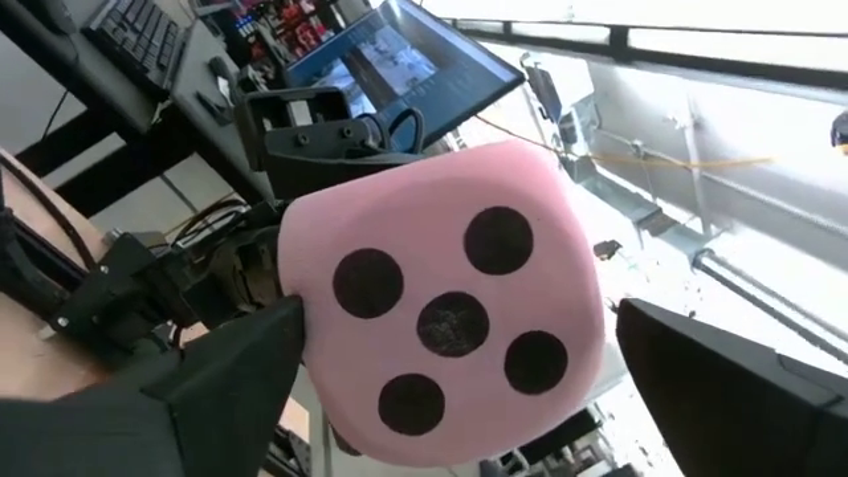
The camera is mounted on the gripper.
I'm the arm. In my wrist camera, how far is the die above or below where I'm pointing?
Approximately 0.013 m up.
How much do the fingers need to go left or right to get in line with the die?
Best guess: 0.007 m to the left.
